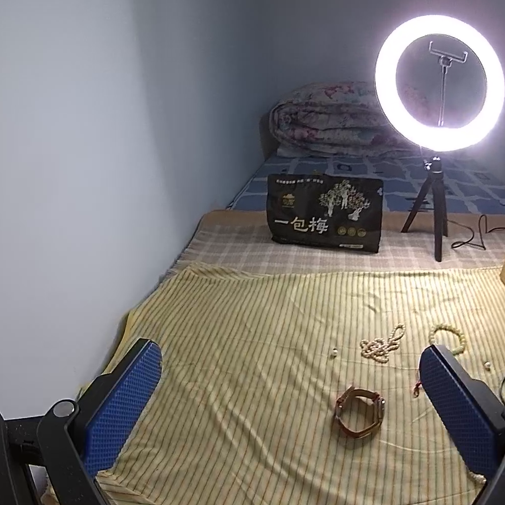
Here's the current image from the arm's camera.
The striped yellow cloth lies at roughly 30.2 centimetres from the camera.
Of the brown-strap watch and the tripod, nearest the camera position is the brown-strap watch.
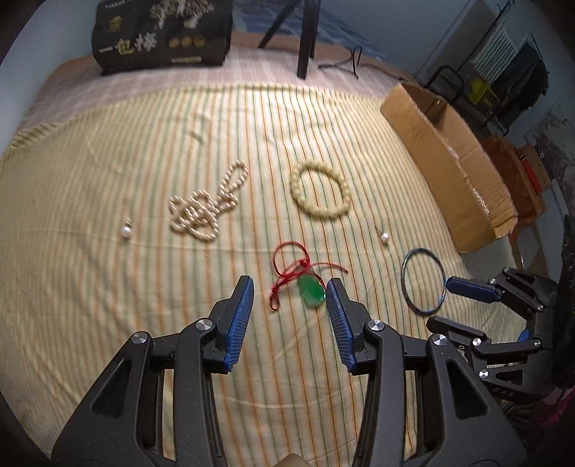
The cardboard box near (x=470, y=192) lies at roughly 18.4 centimetres from the camera.
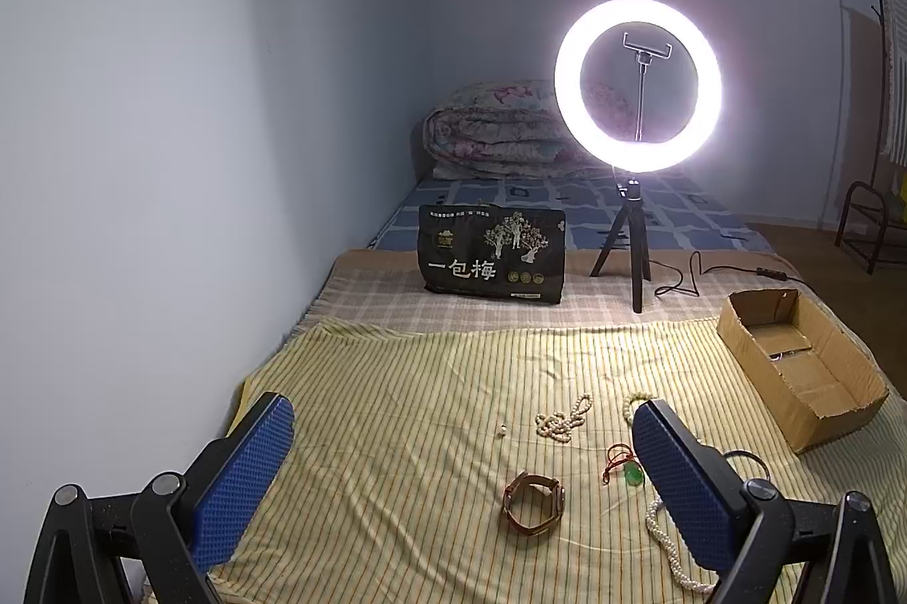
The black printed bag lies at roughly 64.3 centimetres from the camera.
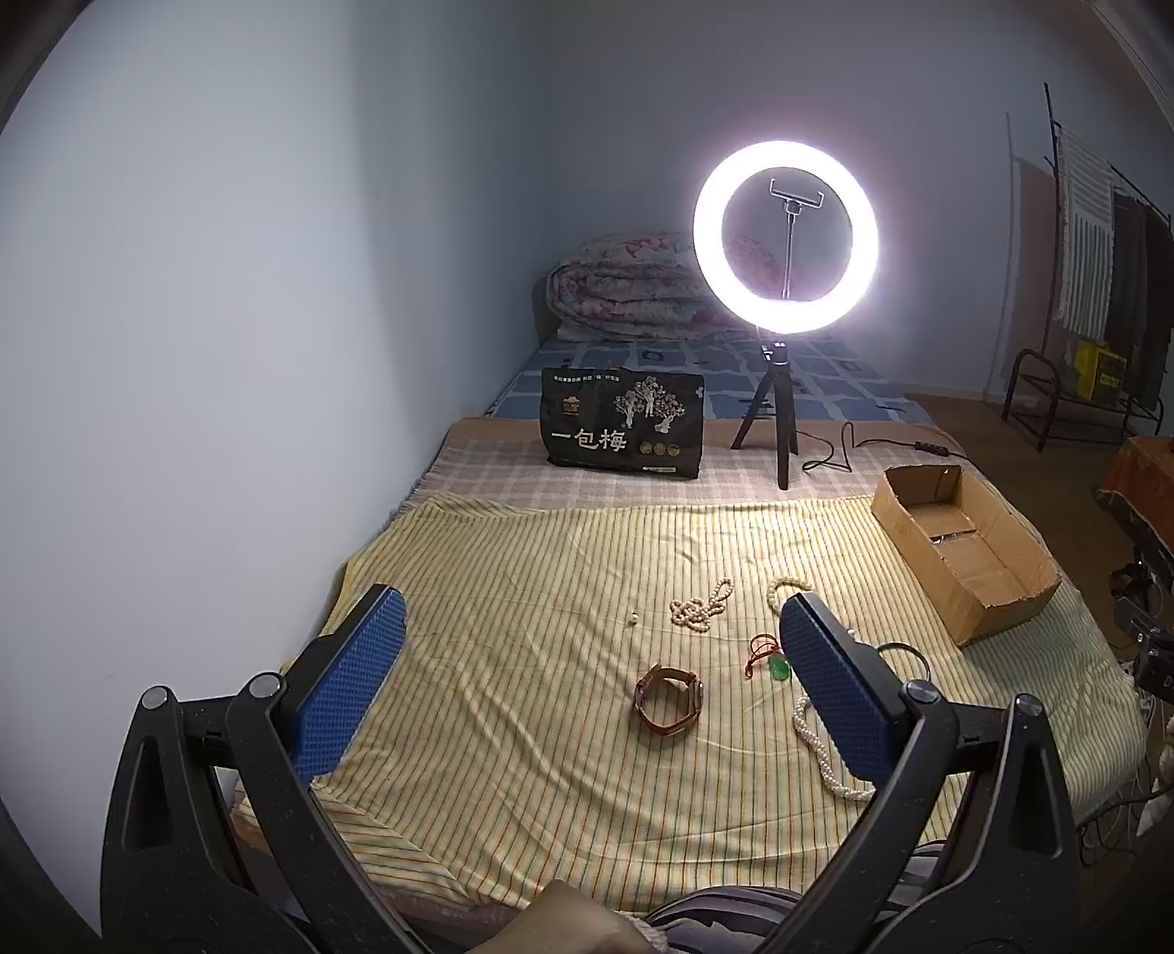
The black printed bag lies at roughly 64.0 centimetres from the camera.
